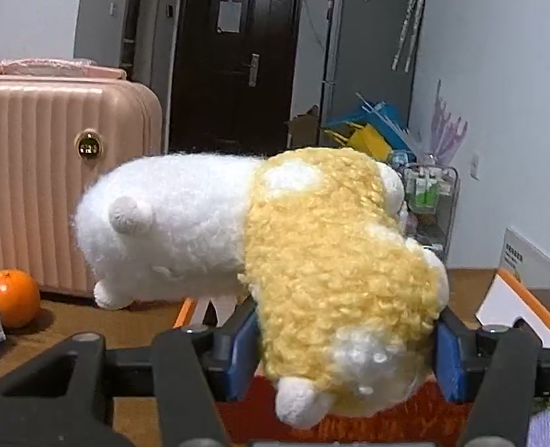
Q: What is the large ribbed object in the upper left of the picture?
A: It is a pink suitcase.
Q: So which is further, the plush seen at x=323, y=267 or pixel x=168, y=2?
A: pixel x=168, y=2
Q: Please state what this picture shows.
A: The picture shows a fluffy white and yellow plush toy held between the jaws of a gripper, with a pink suitcase, an orange fruit and a dark door in view.
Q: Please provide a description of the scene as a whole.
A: A gripper with black and blue jaws holds a soft white and yellow plush toy in an indoor room. A pink ribbed suitcase and an orange fruit are on the left, and an open box lies behind the toy. In the background are a dark door, pale walls and a rack holding assorted items.
